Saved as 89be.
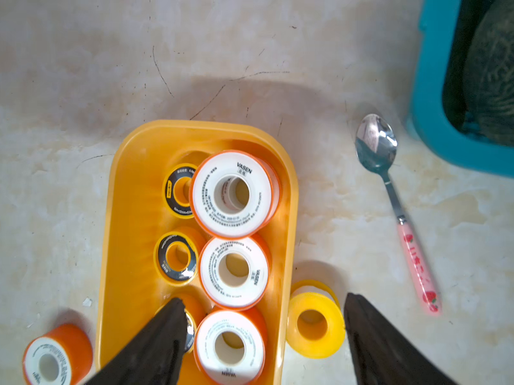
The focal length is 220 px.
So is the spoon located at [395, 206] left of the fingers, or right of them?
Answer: Confirmed: right.
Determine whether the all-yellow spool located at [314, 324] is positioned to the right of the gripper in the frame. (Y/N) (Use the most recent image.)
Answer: Y
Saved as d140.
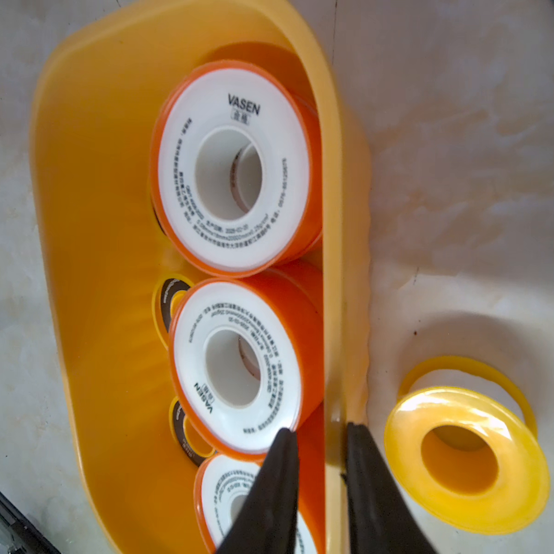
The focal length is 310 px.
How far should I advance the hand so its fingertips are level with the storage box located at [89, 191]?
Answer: 109 mm from the fingertips.
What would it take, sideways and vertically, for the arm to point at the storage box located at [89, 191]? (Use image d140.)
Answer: It needs 131 mm to the left and 46 mm up.
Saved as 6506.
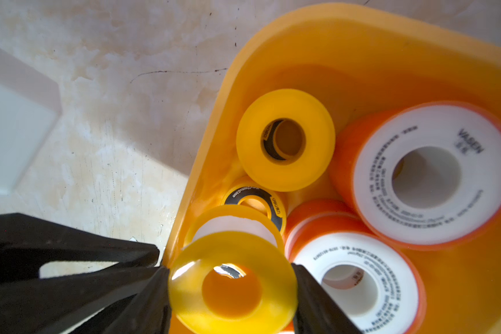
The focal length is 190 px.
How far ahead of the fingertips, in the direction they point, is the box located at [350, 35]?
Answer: Approximately 55 mm.
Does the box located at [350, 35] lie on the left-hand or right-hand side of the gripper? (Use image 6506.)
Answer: Right, I think.
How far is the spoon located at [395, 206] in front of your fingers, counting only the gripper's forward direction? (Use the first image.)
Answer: Something like 115 mm.
